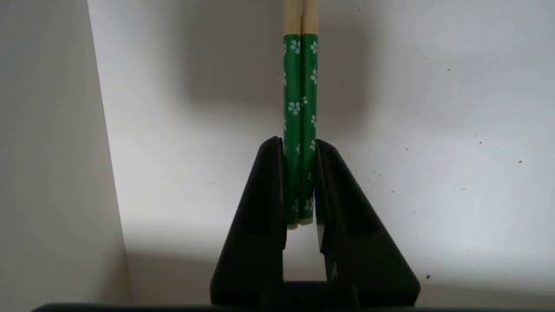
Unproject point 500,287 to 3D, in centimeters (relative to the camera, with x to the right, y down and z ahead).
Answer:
(14.8, 8.6, 18.4)

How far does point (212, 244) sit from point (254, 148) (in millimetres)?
74

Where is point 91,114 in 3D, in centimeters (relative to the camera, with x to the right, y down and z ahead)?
(-10.1, -2.3, 15.1)

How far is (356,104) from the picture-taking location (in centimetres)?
15.4

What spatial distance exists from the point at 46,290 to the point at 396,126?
0.198 m

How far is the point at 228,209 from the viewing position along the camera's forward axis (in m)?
0.181

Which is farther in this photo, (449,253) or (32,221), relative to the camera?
(449,253)

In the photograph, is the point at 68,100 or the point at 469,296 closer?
the point at 68,100

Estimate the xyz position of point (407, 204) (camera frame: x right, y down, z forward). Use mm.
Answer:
(80, 29, 172)

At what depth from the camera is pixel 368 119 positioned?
6.18 inches

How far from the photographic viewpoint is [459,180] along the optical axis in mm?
165

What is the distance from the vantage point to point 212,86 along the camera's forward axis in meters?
0.157

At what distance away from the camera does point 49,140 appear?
0.421 ft

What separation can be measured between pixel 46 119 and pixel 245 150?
9.7cm

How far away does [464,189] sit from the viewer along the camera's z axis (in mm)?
166

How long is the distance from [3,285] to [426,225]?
21.4 cm

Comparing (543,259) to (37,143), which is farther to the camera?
(543,259)

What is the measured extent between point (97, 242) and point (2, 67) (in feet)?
0.346

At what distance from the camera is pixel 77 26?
0.449 feet

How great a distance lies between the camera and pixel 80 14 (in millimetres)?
139

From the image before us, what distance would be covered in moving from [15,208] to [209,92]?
101mm
